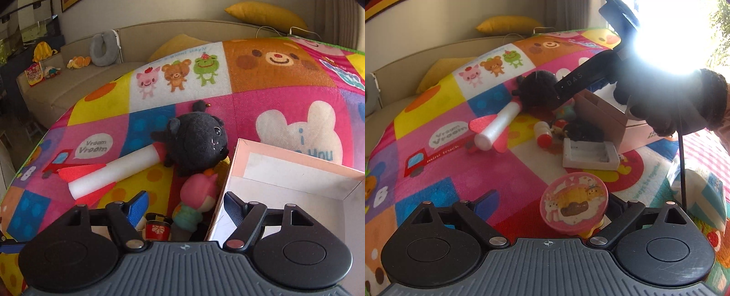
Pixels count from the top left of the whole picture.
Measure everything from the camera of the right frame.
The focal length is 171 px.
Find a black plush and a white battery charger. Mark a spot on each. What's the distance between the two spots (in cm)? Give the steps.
Black plush: at (539, 87), depth ≈ 30.8 cm
White battery charger: at (589, 155), depth ≈ 22.8 cm
Offset across the image ≈ 14.5 cm
Depth offset = 30.8 - 22.8 = 8.0 cm
Total distance = √(offset across the image² + depth offset²) = √(14.5² + 8.0²) = 16.6 cm
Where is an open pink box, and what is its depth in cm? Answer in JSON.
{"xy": [614, 118], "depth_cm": 23.3}
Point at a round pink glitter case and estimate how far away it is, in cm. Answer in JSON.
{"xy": [574, 206], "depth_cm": 11.6}
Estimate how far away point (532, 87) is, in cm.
31.0
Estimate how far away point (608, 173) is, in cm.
21.5
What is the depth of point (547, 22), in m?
0.976
